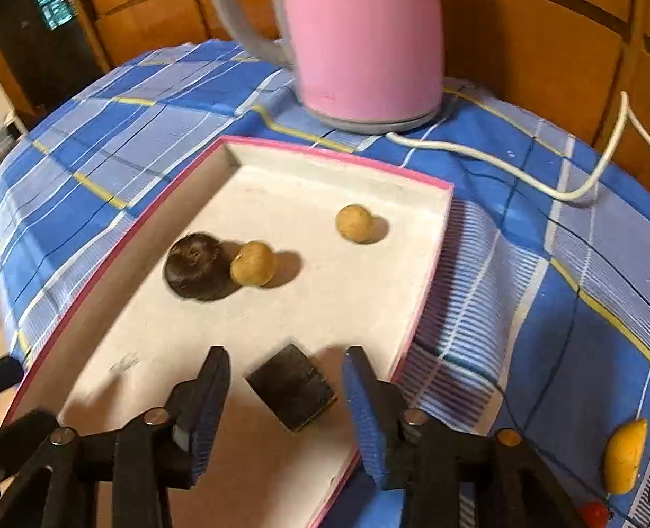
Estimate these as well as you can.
From where the picture was taken, the spot at <481, 96> is about 29.3 cm away.
The range from the camera to the spot at <209, 342> is 17.2 cm.
Taking the spot at <512, 388> as the reference, the spot at <288, 128> is farther away by 14.3 cm.
Relative to the camera, the spot at <297, 279> sits at a depth of 19.2 cm.
From where the picture was taken, the spot at <5, 277> is about 22.8 cm away.
